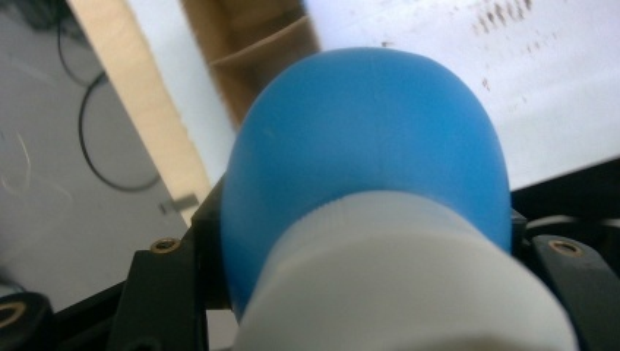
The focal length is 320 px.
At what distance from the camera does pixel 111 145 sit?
4.006 ft

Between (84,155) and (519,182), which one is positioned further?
(84,155)

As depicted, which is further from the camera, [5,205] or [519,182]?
[5,205]

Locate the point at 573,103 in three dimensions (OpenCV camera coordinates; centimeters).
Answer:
(35.4, -9.8, 42.3)

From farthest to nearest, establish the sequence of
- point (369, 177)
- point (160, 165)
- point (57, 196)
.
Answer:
1. point (57, 196)
2. point (160, 165)
3. point (369, 177)

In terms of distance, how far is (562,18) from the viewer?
1.304 feet

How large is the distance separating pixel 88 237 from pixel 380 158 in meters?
1.613

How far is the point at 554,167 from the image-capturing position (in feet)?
1.470

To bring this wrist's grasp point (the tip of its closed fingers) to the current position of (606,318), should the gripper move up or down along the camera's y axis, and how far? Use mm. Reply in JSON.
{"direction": "down", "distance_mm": 21}

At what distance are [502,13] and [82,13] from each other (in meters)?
0.568

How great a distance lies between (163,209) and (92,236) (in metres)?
1.052

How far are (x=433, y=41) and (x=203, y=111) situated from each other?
332 mm

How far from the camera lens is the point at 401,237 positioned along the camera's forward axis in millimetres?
62

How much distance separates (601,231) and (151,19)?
2.552ft

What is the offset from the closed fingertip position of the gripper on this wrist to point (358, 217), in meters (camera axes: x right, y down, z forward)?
(0.001, 0.002, -0.043)

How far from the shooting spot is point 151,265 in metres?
0.081

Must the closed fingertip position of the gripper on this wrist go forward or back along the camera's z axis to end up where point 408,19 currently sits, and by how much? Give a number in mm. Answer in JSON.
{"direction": "forward", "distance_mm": 295}

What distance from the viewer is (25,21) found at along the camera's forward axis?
1124 millimetres

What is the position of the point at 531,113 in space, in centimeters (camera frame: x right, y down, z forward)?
(30.2, -8.5, 43.0)

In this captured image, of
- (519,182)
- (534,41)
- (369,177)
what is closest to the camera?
(369,177)

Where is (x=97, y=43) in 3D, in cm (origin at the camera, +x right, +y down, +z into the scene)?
(-31.0, -19.3, 45.7)

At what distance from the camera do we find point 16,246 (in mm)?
1371

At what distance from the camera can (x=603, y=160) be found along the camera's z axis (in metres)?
0.441

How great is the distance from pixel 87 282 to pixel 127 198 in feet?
1.604

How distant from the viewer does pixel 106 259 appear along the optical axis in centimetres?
137.2

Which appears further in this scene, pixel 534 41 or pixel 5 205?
pixel 5 205

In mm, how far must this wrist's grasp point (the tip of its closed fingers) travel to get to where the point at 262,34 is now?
375
